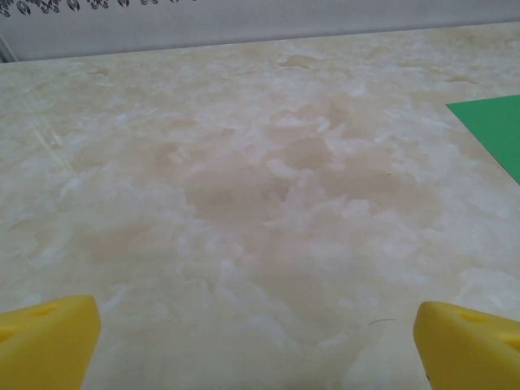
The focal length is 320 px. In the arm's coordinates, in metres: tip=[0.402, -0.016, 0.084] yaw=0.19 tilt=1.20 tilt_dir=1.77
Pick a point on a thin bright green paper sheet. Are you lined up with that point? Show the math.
Thin bright green paper sheet: pixel (491, 119)
Going straight down, the gripper lands at: (258, 377)
Gap right in the image: about 0.187 m
Gap up in the image: about 0.183 m
Image right, in the arm's axes = (cos(yaw), sin(yaw)) = (cos(0.19), sin(0.19)) = (0.982, 0.189)
Image up, in the arm's axes = (-sin(yaw), cos(yaw)) = (-0.189, 0.982)
Move = gap right * image right + gap up * image up = 0.187 * (0.982, 0.189) + 0.183 * (-0.189, 0.982) = (0.149, 0.215) m
Target = tip + move = (0.402, -0.016) + (0.149, 0.215) = (0.551, 0.199) m
Length of the move = sqrt(0.149^2 + 0.215^2) = 0.262 m
Lined up (within 0.02 m)? 0.262 >= 0.02, so no
